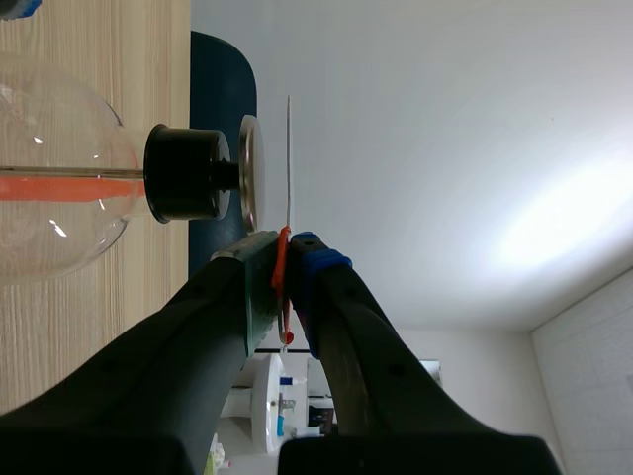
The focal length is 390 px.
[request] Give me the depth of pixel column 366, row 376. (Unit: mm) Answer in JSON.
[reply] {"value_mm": 65}
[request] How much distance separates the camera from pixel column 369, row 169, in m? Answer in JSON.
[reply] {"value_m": 1.268}
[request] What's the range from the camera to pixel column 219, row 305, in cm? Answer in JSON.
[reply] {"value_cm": 8.7}
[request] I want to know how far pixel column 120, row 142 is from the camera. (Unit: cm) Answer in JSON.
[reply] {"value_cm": 13.6}
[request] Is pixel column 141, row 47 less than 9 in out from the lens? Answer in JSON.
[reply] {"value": false}
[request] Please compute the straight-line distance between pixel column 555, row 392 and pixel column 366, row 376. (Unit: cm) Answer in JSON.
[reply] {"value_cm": 268.1}
